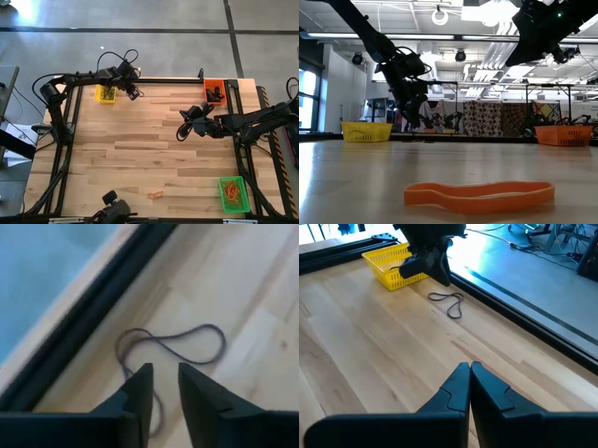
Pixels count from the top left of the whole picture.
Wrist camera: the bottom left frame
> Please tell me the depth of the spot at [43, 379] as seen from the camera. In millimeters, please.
145 millimeters.
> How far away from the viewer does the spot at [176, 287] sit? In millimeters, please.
169 millimeters.
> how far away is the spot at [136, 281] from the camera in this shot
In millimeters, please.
171 millimeters.
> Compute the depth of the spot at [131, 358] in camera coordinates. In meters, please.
0.159 meters.
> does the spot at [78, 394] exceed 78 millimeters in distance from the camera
Yes.
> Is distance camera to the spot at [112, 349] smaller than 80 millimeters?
No.
